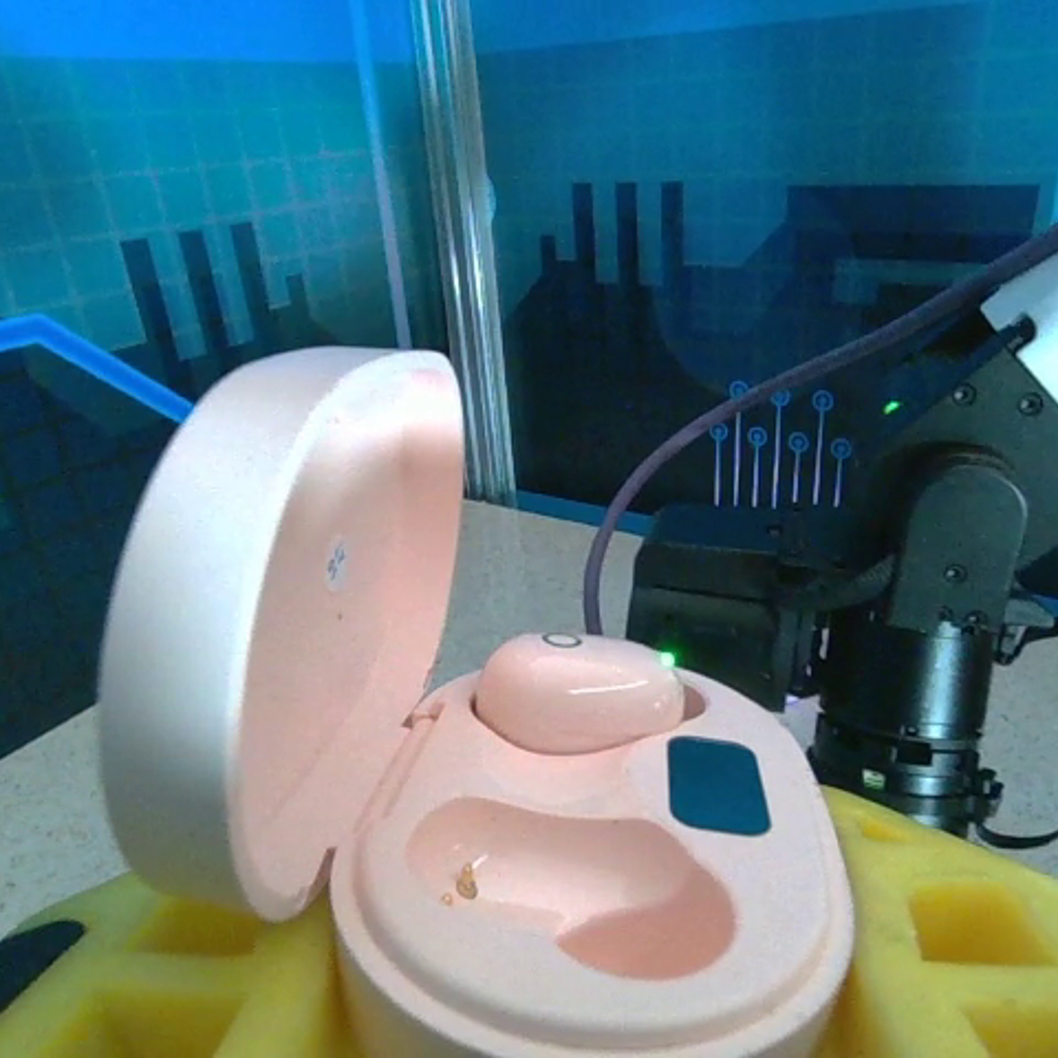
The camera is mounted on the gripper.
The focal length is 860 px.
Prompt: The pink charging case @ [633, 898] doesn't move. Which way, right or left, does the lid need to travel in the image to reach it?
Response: right

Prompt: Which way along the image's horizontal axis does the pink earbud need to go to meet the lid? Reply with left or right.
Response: left

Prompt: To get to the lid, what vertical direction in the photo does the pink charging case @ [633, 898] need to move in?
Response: up

